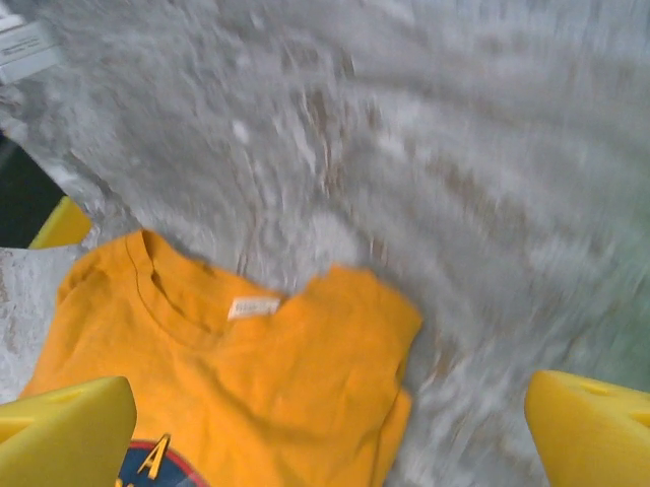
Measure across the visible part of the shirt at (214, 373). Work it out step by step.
True size ≈ 27.3 cm
Opposite edges: (46, 342), (410, 410)
Size in pixels = sqrt((410 - 46)^2 + (410 - 342)^2) = 370 px
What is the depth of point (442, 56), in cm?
41.8
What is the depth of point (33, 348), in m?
0.33
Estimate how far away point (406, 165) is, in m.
0.36
